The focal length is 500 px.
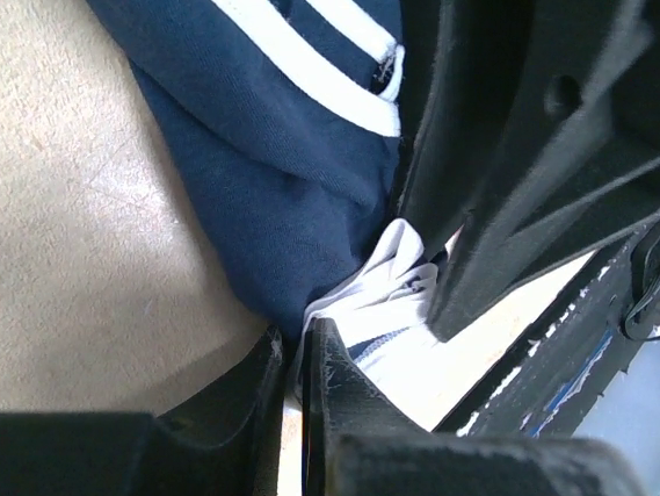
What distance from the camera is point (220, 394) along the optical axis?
0.09m

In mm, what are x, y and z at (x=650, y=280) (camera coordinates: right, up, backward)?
(240, -24, -370)

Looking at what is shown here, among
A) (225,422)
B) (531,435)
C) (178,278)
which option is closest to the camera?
(531,435)

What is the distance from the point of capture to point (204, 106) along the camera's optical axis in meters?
0.11

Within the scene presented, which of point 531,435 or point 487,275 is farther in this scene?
point 487,275

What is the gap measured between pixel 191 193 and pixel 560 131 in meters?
0.09

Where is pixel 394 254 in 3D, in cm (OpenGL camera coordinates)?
(2.0, -0.2, -15.6)

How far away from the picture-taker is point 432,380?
0.728 feet

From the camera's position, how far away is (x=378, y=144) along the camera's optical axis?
0.15 meters

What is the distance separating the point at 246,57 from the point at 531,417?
0.28m

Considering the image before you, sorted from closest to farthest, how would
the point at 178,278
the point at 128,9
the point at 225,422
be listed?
the point at 225,422, the point at 128,9, the point at 178,278

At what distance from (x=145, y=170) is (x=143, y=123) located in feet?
0.03

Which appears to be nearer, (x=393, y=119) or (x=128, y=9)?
(x=128, y=9)

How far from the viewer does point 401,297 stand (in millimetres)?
165

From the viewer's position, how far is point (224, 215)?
122 mm

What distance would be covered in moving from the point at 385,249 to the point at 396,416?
79 mm

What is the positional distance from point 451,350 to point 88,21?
188 millimetres

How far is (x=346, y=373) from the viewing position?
0.10 metres

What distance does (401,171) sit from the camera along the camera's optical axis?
0.490ft

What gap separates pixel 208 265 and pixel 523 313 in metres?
0.20

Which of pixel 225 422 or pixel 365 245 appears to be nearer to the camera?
pixel 225 422

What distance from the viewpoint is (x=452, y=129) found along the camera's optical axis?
14.2cm

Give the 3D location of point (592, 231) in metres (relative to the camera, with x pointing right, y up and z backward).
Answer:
(0.079, 0.005, -0.148)
